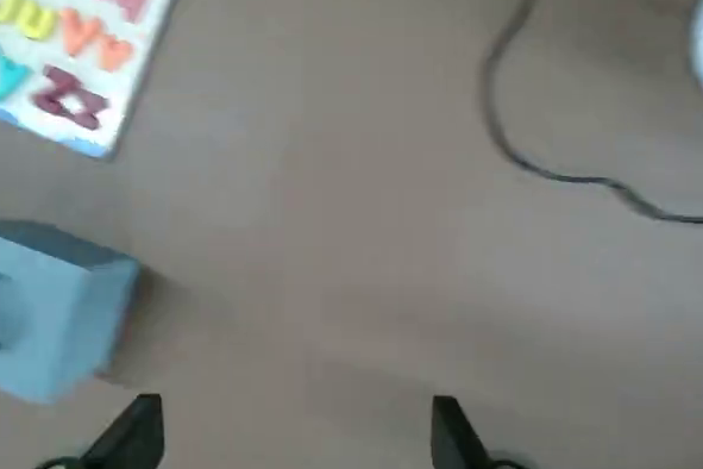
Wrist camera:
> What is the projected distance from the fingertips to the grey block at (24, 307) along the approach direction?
12.7 cm
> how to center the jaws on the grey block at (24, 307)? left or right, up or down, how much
18.1 cm to the left and 0.0 cm up
